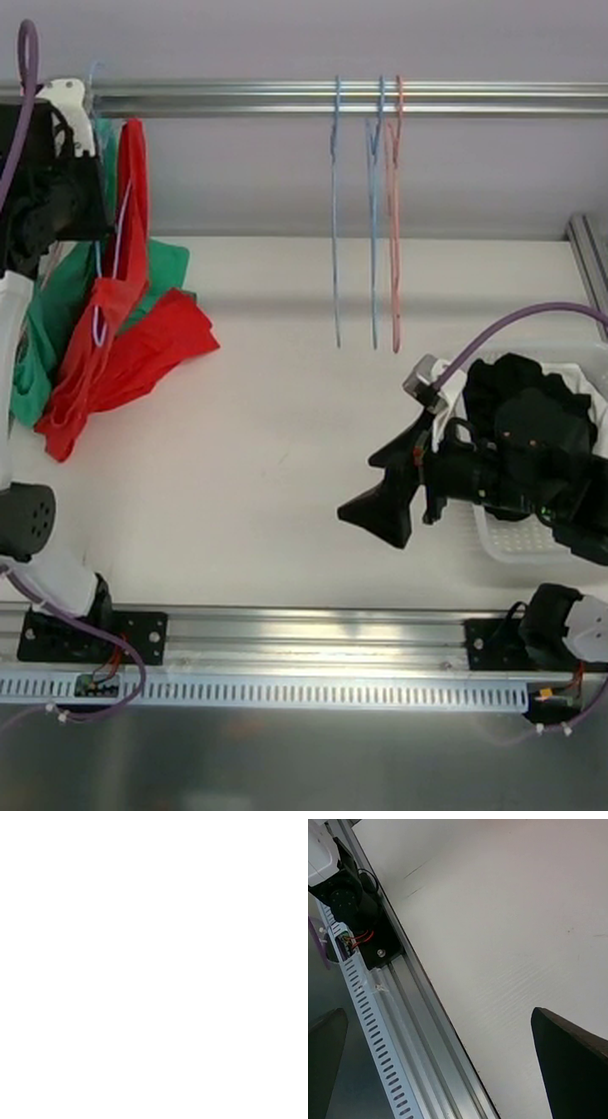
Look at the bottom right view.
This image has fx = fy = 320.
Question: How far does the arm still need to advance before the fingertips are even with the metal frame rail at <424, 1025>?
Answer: 16.4 centimeters

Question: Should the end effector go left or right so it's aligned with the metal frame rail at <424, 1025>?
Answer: Left

